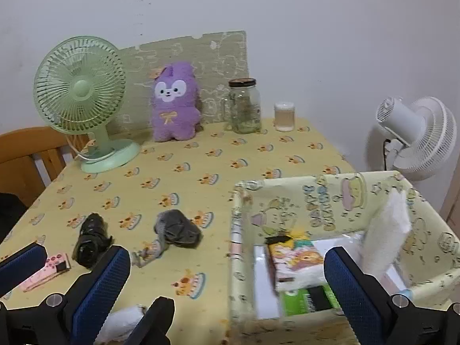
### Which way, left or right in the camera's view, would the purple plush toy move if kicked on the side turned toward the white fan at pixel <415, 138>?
left

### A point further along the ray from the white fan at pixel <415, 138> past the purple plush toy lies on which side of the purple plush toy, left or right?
left

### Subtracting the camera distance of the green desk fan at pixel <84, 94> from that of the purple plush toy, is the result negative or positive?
positive

